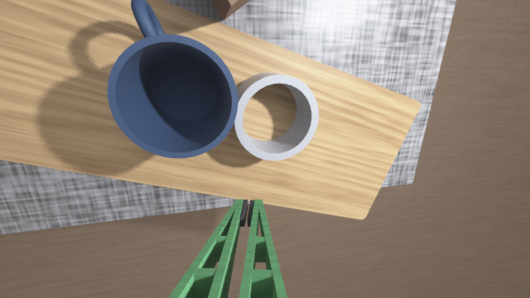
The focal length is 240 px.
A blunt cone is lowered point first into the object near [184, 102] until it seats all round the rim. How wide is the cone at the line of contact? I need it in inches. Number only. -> 3.3
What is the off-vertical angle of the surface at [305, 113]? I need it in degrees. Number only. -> 0
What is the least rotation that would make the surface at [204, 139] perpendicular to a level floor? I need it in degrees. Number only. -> 1
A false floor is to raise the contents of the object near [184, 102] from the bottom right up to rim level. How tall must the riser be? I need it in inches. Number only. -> 3.5
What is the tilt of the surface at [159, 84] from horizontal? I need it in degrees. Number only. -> 0
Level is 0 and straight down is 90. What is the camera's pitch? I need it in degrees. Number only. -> 66
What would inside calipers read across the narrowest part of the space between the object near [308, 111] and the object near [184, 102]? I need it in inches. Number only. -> 0.3
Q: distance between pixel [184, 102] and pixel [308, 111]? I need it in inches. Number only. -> 5.5
